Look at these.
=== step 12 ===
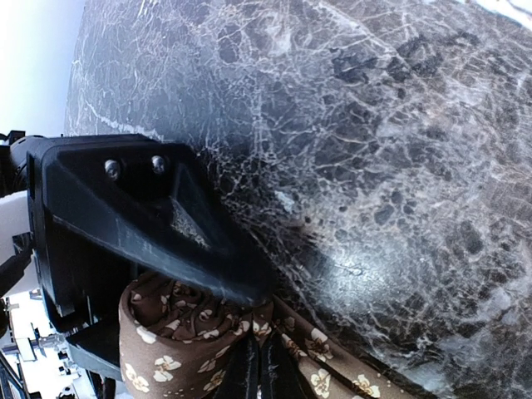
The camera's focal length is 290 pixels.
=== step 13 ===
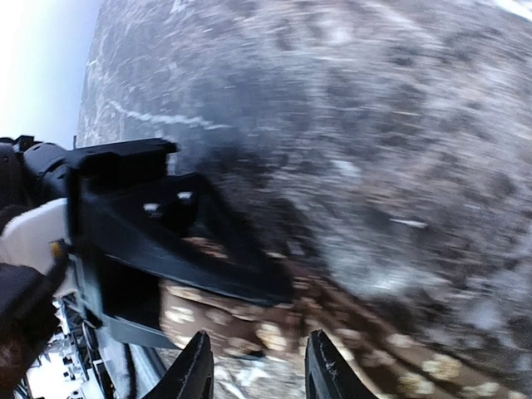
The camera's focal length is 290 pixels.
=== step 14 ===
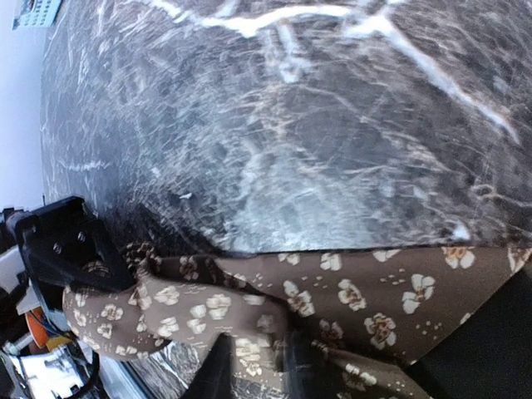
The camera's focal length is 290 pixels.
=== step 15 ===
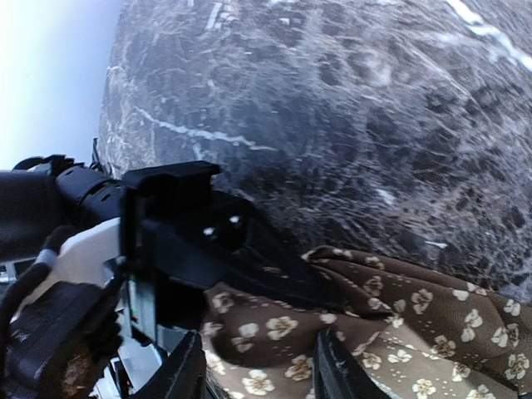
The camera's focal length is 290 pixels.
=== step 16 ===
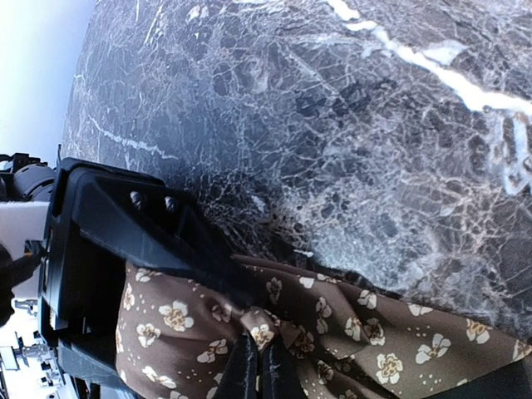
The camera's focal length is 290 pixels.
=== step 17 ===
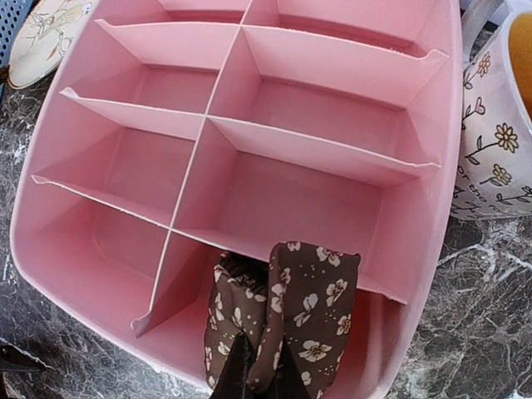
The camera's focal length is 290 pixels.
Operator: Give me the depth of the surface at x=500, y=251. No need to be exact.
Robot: Roughly 16 cm
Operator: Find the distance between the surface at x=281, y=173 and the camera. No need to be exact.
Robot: Roughly 19 cm
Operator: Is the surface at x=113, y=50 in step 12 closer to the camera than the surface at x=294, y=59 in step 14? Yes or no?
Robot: No
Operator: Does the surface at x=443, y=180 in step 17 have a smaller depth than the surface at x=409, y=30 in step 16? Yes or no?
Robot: No
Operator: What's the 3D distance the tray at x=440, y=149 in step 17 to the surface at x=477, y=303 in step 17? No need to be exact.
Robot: Roughly 14 cm
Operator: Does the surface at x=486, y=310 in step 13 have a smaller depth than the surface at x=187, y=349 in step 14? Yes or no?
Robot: Yes
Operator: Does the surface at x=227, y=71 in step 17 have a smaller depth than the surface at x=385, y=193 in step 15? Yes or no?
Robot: No
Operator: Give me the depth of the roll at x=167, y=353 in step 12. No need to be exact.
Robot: Roughly 7 cm
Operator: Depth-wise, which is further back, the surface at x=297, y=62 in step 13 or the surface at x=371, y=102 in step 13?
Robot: The surface at x=297, y=62 in step 13
